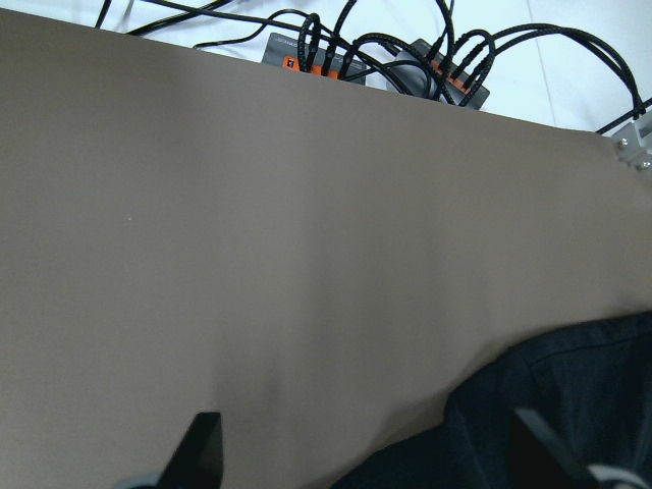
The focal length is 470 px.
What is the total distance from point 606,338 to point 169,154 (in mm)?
300

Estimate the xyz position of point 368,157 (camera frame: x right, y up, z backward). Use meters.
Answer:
(0.029, 0.061, -0.324)

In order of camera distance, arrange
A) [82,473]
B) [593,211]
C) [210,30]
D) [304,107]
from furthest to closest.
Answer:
[210,30], [593,211], [304,107], [82,473]

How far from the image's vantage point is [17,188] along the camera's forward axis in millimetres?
250

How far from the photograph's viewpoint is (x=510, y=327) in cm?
29.7

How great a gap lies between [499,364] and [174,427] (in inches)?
7.13

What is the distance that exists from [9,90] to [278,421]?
242 millimetres

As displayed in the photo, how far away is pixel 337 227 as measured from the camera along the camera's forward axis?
0.966 ft

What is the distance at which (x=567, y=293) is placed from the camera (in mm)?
322

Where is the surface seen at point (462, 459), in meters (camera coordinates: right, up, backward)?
(0.071, -0.112, -0.250)

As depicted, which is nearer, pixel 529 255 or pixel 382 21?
pixel 529 255

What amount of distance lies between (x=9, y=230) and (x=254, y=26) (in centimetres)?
26.8

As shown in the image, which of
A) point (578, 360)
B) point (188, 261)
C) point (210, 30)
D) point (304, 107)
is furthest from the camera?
point (210, 30)

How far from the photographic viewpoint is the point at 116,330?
0.23m

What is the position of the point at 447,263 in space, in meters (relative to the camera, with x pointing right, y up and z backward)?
(0.078, -0.010, -0.306)

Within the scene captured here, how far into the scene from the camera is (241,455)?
0.22 m

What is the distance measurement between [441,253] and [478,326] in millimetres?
51

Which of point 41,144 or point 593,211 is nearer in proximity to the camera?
point 41,144

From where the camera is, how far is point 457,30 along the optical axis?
19.79 inches

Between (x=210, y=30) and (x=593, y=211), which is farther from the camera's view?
(x=210, y=30)

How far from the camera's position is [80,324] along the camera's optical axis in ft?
0.75

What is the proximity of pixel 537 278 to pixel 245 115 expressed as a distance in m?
0.22

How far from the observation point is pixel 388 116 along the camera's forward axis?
13.52 inches
